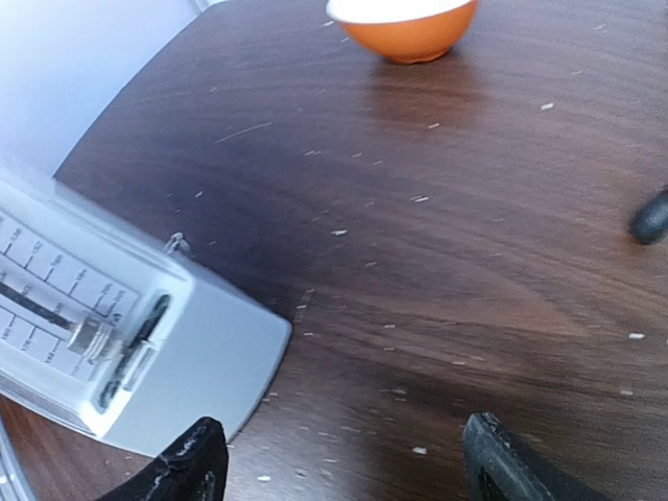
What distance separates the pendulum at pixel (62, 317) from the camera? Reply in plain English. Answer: The estimated depth of the pendulum at pixel (62, 317) from the camera is 9.5 cm.
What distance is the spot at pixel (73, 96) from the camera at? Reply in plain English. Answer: The range from the camera to the spot at pixel (73, 96) is 44.2 cm.
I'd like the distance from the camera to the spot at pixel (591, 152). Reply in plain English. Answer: The estimated depth of the spot at pixel (591, 152) from the camera is 16.6 cm.
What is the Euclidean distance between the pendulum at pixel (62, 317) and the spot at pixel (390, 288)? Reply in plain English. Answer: The real-world distance between the pendulum at pixel (62, 317) and the spot at pixel (390, 288) is approximately 14.0 cm.
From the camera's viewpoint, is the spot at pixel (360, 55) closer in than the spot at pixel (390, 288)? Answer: no
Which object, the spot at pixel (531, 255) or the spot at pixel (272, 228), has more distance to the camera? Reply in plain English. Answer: Ranking the spot at pixel (531, 255) and the spot at pixel (272, 228) by depth, the farther comes out as the spot at pixel (272, 228).
